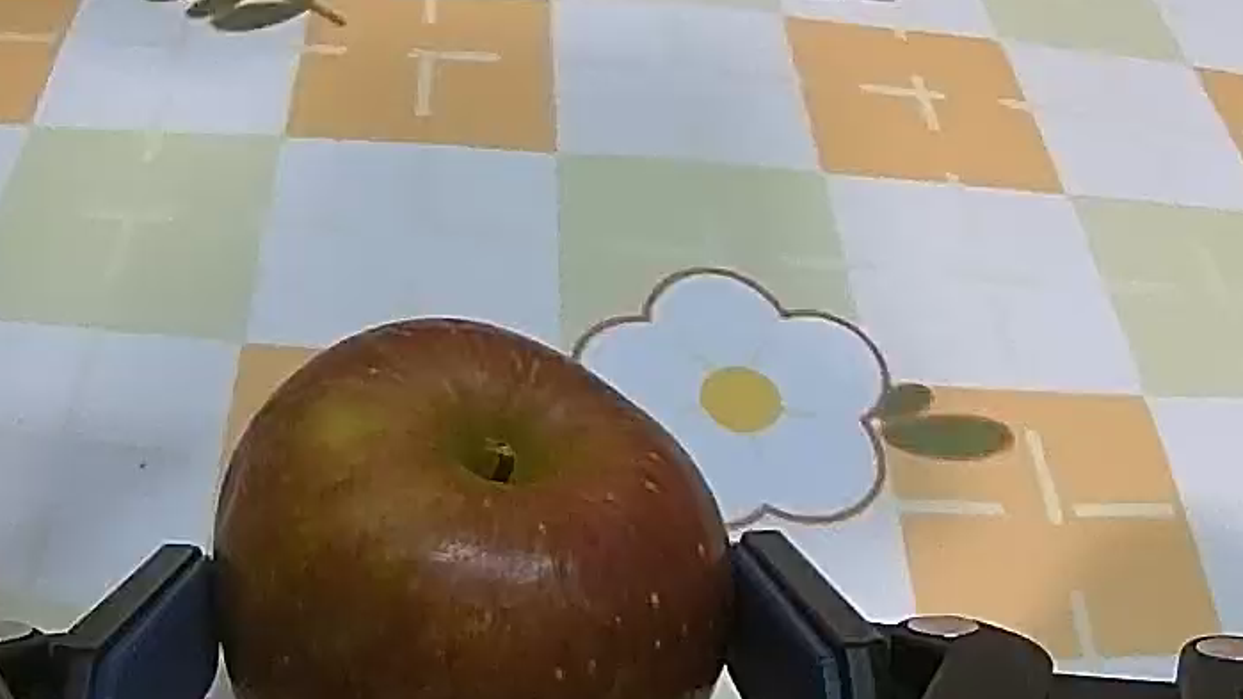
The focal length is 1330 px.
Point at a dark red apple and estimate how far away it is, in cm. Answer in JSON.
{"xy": [472, 589], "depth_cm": 11.8}
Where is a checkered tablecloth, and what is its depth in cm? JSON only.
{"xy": [712, 82], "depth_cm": 28.6}
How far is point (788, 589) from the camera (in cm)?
11.8
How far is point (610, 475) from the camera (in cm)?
13.1
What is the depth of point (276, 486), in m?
0.125
